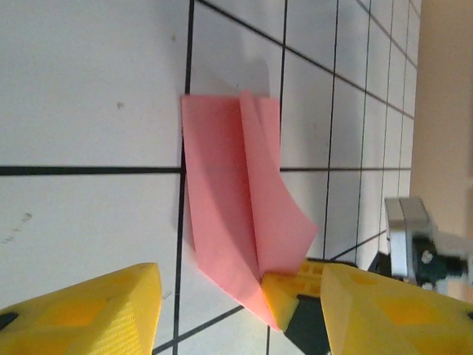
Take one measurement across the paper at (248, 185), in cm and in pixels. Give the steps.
True size ≈ 16.7 cm
Opposite edges: (239, 98), (264, 321)
Size in pixels = sqrt((264 - 239)^2 + (321 - 98)^2) = 224 px
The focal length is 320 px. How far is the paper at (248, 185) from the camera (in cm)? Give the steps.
Distance from the camera = focal length * true size / size in pixels = 320 * 16.7 / 224 = 23.9 cm
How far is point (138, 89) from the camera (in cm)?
16.0
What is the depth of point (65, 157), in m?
0.135
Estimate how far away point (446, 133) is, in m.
0.650
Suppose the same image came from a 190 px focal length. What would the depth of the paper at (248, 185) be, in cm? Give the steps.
Distance from the camera = focal length * true size / size in pixels = 190 * 16.7 / 224 = 14.2 cm
